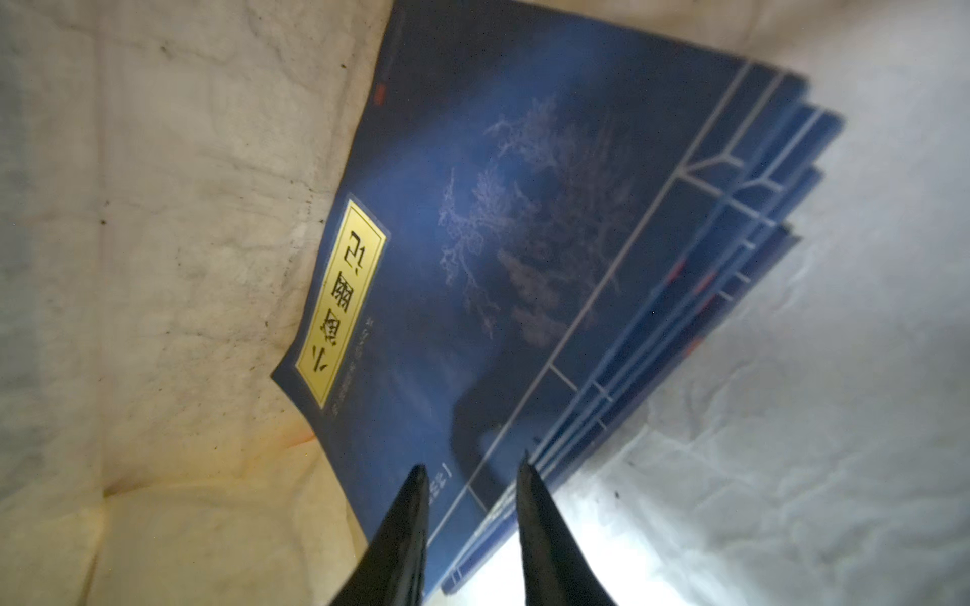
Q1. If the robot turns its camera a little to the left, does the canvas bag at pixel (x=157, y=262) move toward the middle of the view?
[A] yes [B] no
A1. [A]

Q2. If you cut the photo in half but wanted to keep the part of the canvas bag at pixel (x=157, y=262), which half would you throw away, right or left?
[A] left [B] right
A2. [B]

